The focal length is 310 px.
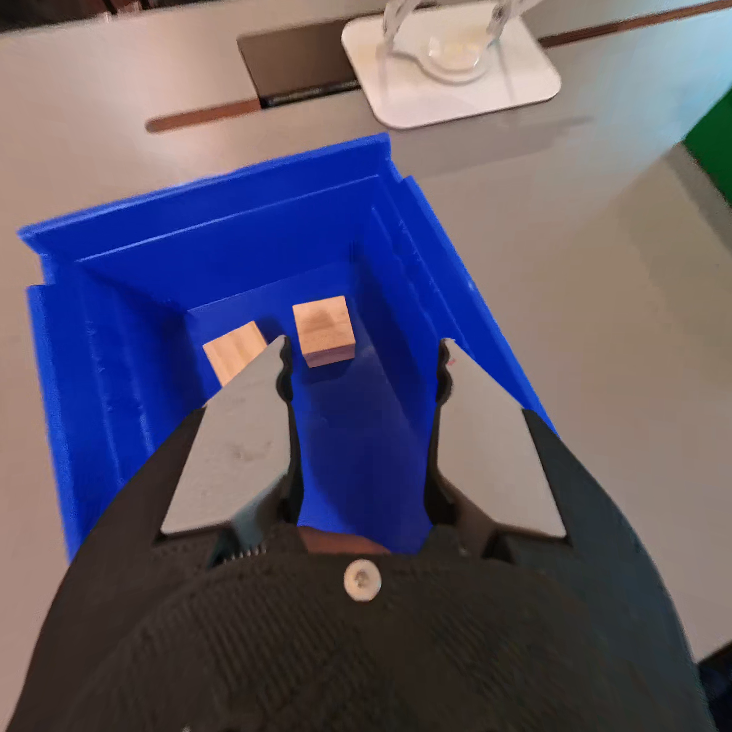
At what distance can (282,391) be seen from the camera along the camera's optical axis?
102 millimetres

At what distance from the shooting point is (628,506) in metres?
0.241

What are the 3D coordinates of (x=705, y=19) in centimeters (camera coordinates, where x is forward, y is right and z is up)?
(40.6, 44.9, 45.9)

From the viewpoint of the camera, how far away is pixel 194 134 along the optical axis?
1.018 feet

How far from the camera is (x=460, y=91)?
34.2cm

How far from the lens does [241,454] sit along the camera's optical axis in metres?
0.076

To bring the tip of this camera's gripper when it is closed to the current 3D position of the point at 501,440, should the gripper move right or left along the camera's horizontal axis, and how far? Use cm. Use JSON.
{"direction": "right", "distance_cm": 3.6}

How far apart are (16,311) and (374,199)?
304 millimetres

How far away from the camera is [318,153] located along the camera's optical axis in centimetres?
18.7

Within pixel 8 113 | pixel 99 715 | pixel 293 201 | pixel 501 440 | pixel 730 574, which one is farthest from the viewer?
pixel 8 113

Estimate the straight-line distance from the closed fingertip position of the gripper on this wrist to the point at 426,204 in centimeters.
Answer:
9.4

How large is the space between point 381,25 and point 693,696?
549 mm

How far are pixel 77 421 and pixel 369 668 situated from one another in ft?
0.567

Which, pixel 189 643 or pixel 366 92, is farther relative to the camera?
pixel 366 92

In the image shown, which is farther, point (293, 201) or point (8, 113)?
point (8, 113)

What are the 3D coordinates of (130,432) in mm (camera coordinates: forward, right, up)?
(173, -132, -37)

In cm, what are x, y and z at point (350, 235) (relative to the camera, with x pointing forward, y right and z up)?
(25.7, -1.3, 10.9)

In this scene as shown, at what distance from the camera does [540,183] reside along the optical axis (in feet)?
1.049

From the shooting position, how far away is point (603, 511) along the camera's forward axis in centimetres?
6.4

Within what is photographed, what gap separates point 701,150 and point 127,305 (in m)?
0.578

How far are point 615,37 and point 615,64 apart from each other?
4.9 centimetres

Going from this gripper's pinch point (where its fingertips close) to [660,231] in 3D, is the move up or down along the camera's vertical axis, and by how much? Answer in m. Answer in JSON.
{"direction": "up", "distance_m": 0.122}

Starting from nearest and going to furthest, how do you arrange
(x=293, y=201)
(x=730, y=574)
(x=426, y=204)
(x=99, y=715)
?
(x=99, y=715) < (x=426, y=204) < (x=293, y=201) < (x=730, y=574)

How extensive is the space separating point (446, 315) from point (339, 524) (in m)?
0.167

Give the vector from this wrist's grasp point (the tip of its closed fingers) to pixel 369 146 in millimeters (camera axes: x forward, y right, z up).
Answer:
(40, 2, 123)

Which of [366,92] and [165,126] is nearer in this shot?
[165,126]

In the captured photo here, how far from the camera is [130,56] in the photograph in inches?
13.06
